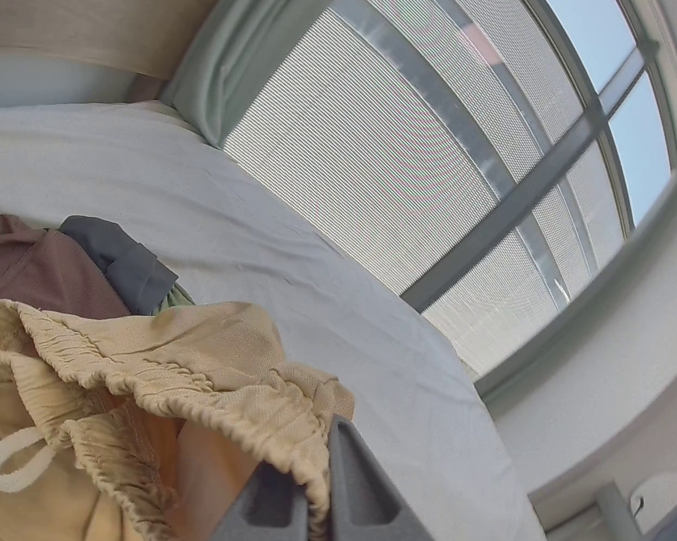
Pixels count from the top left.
front-most of the point at column 462, row 295, the point at column 292, row 88 = the point at column 292, row 88
range the point at column 367, row 144 to the point at column 462, row 295 = 99.9 centimeters
the point at column 428, row 255 vs the point at column 415, row 345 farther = the point at column 428, row 255
further back: the point at column 496, row 175 or the point at column 356, row 284 = the point at column 496, row 175
